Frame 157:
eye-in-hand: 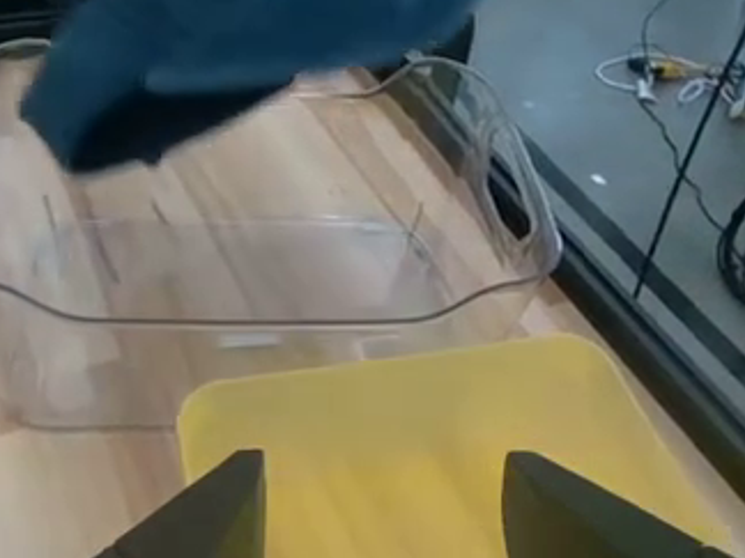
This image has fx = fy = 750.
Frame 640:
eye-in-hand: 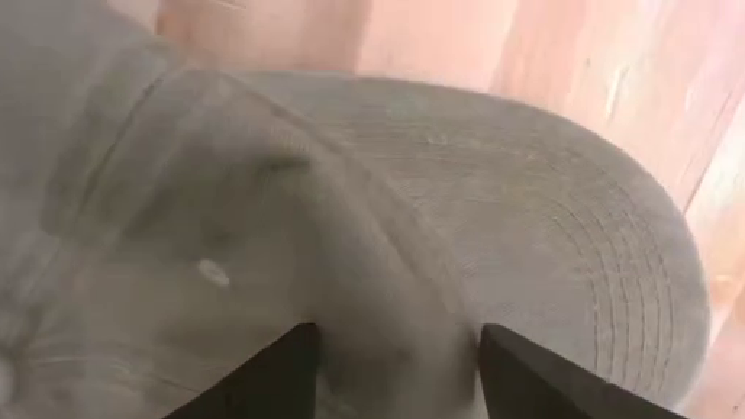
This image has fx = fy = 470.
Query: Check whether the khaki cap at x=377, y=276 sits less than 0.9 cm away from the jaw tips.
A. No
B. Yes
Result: A
